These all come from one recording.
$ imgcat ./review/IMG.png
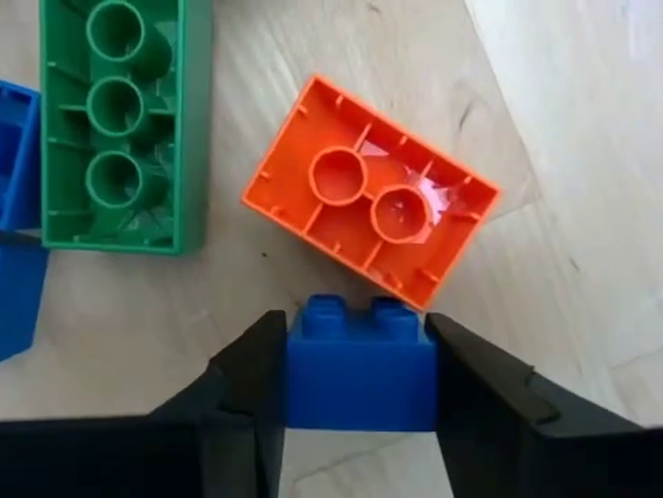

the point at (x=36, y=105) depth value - 9 cm
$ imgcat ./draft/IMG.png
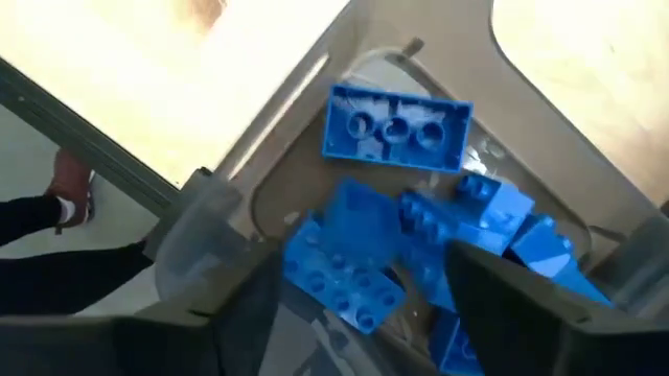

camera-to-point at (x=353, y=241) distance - 16 cm
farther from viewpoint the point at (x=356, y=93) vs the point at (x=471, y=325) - The point at (x=356, y=93)
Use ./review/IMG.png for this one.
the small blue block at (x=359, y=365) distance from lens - 9 cm
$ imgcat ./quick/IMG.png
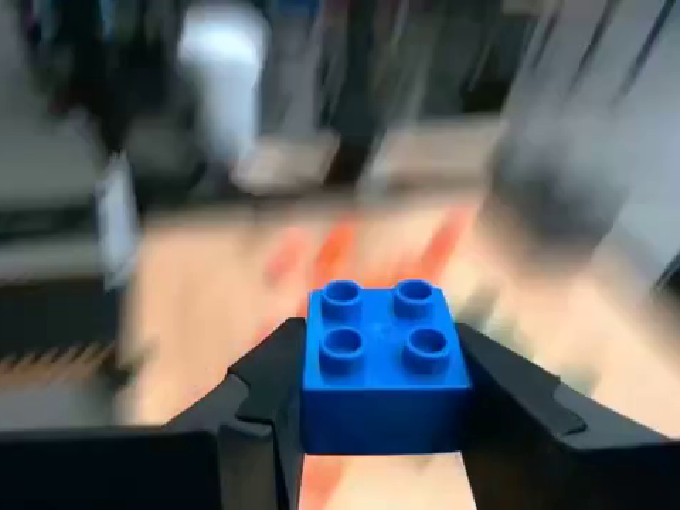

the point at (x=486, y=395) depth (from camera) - 8 cm
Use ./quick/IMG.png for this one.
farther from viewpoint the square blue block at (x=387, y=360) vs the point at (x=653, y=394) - The point at (x=653, y=394)
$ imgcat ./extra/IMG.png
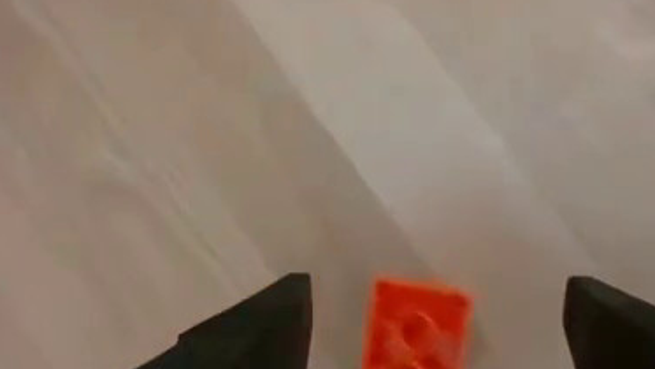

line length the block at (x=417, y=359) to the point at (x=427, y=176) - 6 cm
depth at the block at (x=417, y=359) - 17 cm
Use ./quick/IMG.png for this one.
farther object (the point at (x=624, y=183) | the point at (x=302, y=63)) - The point at (x=302, y=63)
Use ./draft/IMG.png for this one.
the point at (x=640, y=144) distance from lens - 18 cm
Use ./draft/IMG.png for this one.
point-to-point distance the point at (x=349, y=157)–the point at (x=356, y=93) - 3 cm
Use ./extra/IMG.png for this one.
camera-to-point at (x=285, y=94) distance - 21 cm
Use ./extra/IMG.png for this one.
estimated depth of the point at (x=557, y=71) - 18 cm
